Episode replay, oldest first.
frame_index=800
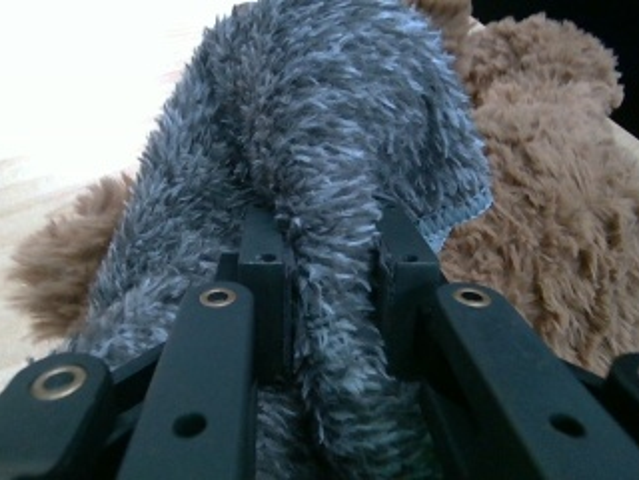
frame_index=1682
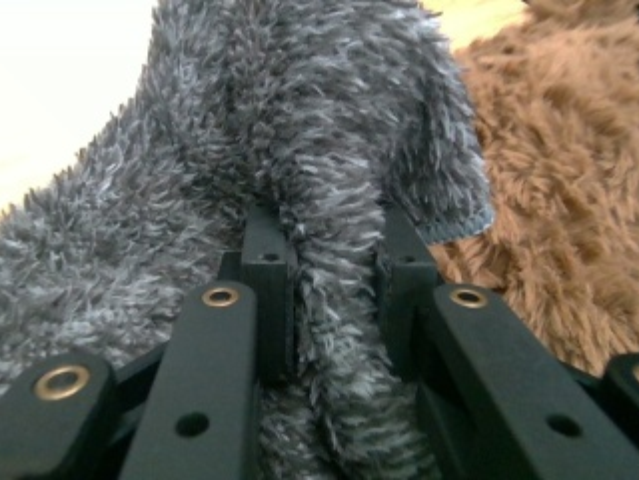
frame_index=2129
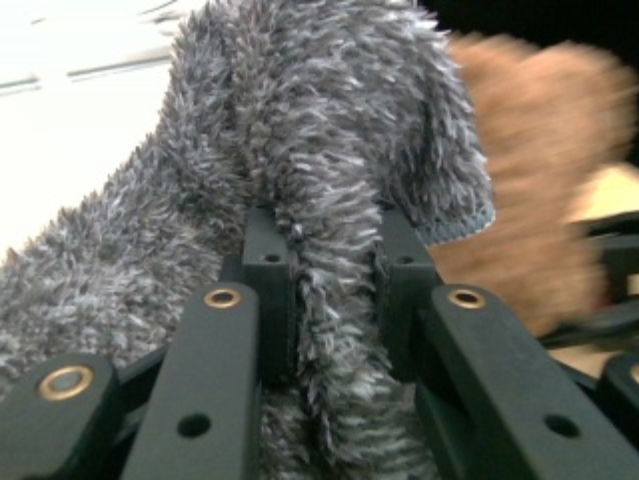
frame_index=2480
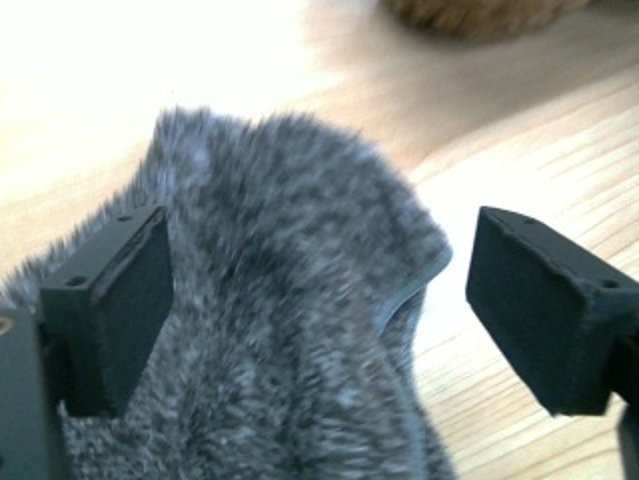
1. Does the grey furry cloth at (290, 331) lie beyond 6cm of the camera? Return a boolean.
True
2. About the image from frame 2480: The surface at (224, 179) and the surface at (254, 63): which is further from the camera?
The surface at (254, 63).
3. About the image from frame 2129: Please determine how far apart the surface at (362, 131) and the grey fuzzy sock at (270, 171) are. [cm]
Approximately 2.2cm.
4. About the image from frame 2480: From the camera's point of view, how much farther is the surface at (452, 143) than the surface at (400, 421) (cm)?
Approximately 7.0cm.
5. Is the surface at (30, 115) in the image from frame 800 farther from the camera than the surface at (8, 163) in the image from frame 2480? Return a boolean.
True
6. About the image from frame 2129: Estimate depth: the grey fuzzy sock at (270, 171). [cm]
Approximately 9.5cm.
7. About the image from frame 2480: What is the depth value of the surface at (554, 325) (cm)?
Approximately 7.7cm.
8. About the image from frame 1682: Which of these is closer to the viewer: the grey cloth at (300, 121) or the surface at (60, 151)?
The grey cloth at (300, 121).
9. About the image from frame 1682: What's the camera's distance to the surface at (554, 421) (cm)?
Approximately 5.4cm.
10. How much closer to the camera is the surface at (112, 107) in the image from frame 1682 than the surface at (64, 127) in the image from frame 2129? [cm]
8.9cm.
